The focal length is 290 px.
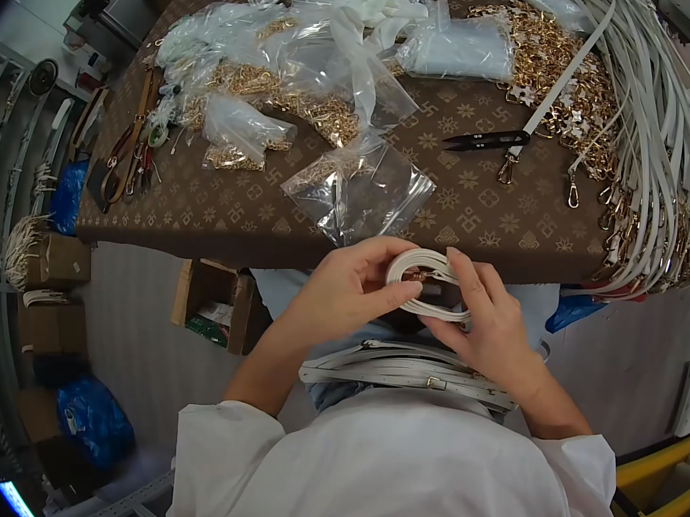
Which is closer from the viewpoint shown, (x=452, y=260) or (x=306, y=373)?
(x=452, y=260)

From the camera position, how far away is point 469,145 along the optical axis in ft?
0.959

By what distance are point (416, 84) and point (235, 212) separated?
28.7cm

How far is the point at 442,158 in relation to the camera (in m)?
0.299

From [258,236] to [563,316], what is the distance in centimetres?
105.4

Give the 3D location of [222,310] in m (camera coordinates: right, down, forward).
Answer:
(-0.503, 0.212, 1.101)

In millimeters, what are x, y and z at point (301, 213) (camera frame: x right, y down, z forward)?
(-52, -52, 335)

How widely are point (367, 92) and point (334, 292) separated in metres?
0.247

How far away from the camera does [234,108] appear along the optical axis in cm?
34.3

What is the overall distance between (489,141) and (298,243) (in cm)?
25.2

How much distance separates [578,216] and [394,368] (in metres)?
0.317

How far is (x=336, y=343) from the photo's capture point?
0.488 metres

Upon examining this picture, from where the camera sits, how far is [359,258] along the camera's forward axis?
0.235m

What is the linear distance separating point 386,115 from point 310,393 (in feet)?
1.572

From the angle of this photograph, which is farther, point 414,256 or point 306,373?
point 306,373

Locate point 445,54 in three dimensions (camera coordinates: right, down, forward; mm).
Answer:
(123, -264, 289)

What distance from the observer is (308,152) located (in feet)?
1.130

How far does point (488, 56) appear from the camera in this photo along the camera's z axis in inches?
10.45

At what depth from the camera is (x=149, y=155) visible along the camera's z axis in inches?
16.72

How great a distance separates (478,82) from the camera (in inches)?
11.57
